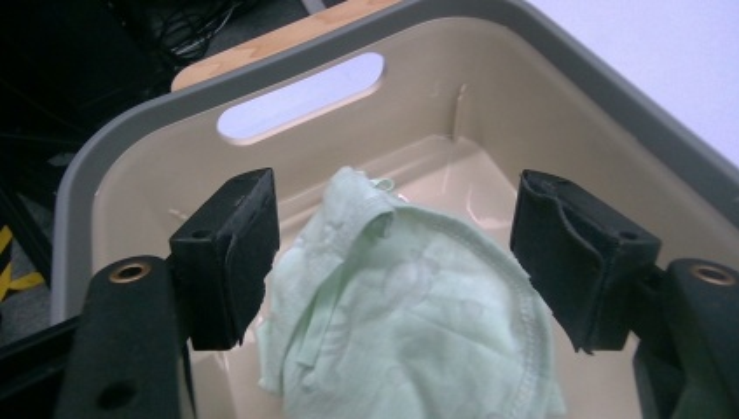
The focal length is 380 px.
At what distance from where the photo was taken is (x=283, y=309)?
0.157 meters

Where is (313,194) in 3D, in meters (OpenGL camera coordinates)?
(-0.033, 0.009, -0.223)

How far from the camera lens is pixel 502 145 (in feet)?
0.669

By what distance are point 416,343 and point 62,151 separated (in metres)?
1.333

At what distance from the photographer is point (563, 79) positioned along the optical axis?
0.479 ft

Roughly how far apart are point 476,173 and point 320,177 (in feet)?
0.293

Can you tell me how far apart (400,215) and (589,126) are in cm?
8.0

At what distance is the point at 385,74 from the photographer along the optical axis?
0.611 ft

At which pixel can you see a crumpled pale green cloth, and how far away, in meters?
(411,323), 0.152 meters

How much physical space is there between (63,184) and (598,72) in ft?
0.632

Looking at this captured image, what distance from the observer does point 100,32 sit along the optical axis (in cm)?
115.4

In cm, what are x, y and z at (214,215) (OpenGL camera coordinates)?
(-3.4, -0.1, -8.3)

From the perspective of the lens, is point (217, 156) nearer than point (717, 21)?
Yes

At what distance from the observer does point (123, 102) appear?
1.331 metres

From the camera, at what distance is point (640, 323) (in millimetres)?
73

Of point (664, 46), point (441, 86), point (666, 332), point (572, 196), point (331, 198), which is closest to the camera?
point (666, 332)

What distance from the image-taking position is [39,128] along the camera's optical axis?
1.086 metres

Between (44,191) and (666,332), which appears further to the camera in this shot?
(44,191)
